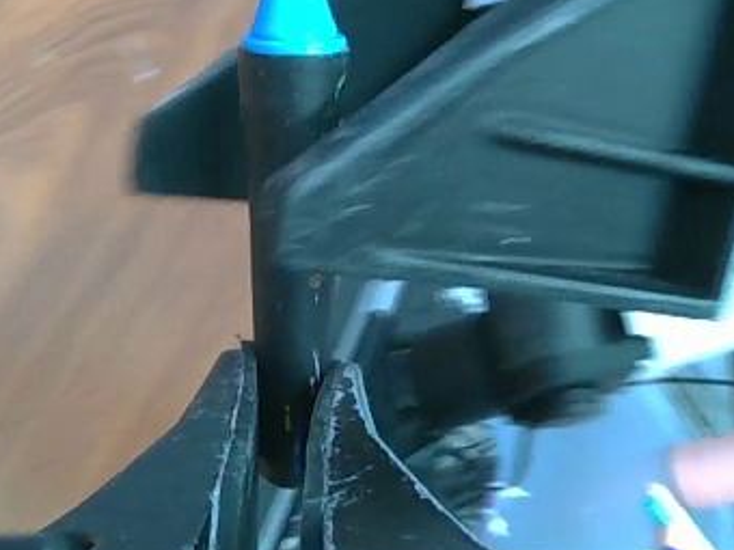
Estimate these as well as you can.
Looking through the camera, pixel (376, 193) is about 11.7cm away.
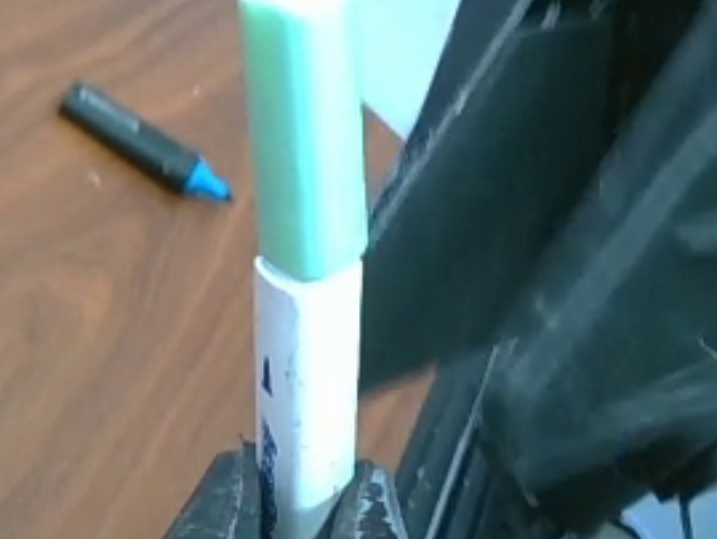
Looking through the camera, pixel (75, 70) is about 55.1cm away.
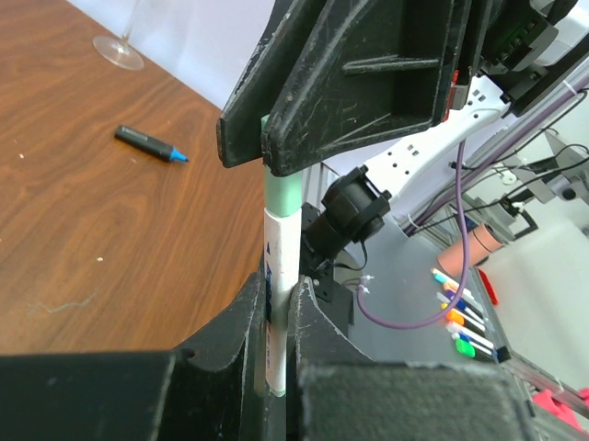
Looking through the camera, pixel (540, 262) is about 250.4cm away.
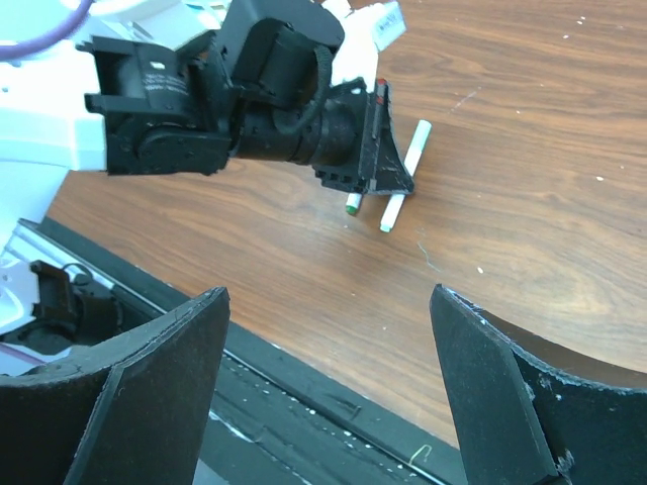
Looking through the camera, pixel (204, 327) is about 12.2cm away.
